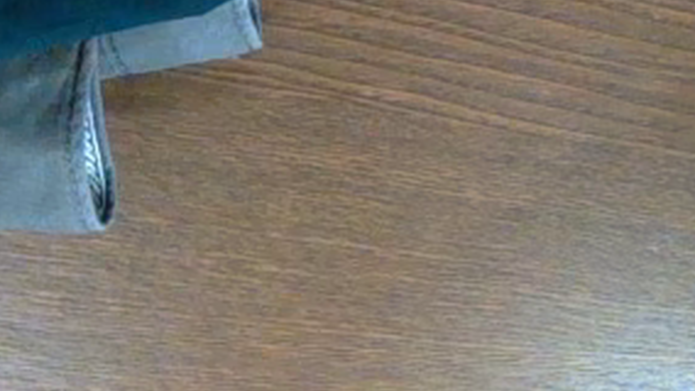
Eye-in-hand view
deeper object, the point at 468,284 vs the point at 72,67: The point at 468,284
the point at 642,233 camera range: 9.8 inches
the point at 267,270 depth (from camera): 10.1 inches
the point at 319,62 distance from viewpoint: 9.4 inches
the point at 664,260 depth: 9.9 inches
the point at 267,270 ↔ the point at 608,292 distance: 4.3 inches
the point at 608,292 depth from viewpoint: 10.0 inches
